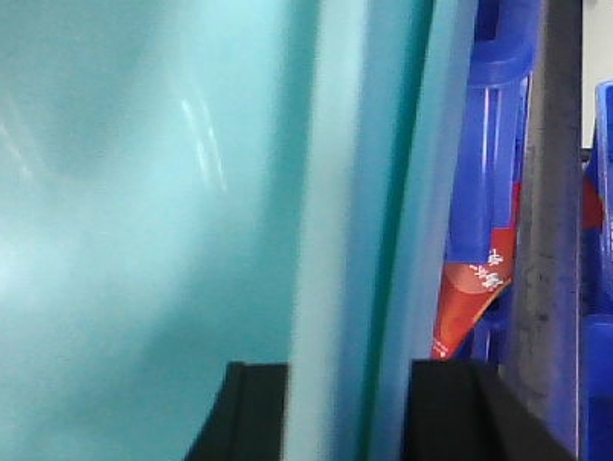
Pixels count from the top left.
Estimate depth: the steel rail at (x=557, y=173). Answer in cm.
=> Around 43.8 cm.
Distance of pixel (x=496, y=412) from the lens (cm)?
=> Depth: 9.4 cm.
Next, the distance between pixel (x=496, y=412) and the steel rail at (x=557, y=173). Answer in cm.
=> Estimated: 37.1 cm.
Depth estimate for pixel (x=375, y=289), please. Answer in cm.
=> It's about 10.1 cm away.
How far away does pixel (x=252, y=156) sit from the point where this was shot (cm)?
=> 21.2 cm from the camera.
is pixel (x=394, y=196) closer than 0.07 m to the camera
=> No.
